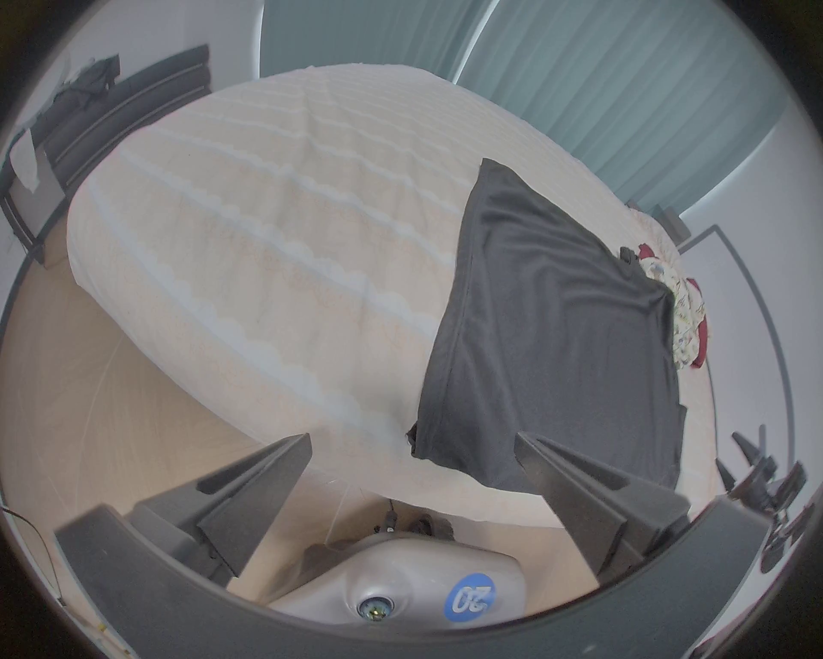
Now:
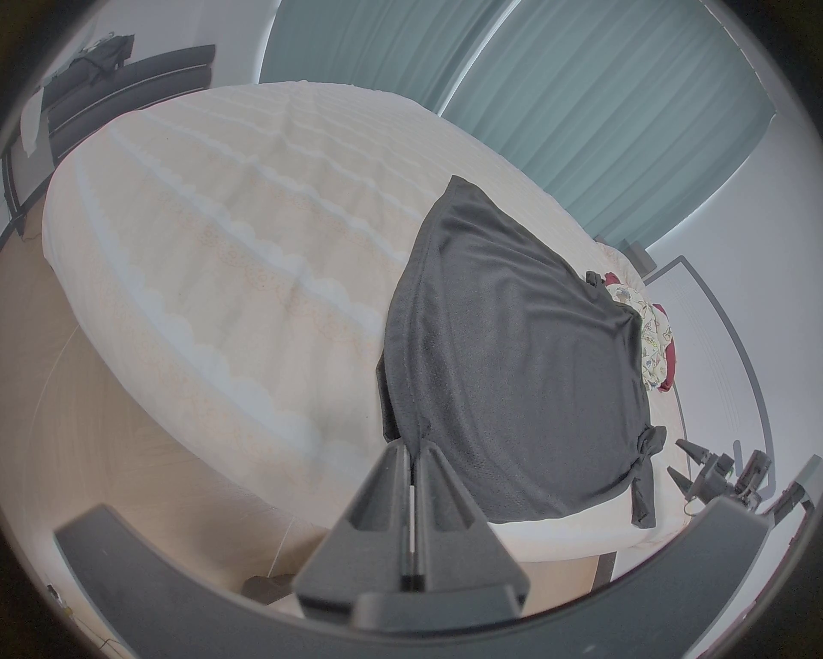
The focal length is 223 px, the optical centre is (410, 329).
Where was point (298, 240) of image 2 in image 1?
[355, 255]
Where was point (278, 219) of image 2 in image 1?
[331, 235]
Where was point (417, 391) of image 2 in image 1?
[475, 388]
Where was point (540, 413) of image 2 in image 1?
[574, 398]
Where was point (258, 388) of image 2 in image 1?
[347, 397]
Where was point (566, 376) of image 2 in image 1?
[599, 362]
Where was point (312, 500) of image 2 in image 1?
[394, 479]
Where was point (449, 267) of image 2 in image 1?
[492, 266]
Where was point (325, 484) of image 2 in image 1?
[405, 466]
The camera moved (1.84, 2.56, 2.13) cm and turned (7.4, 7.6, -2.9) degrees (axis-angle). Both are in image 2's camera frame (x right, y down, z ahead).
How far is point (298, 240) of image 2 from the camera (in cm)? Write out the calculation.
Same point in image 1: (355, 255)
Lens distortion: too large to triangulate
Estimated depth ≈ 14.6 cm
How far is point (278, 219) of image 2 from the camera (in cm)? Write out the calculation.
Same point in image 1: (331, 235)
Lens distortion: too large to triangulate
Estimated depth ≈ 14.7 cm
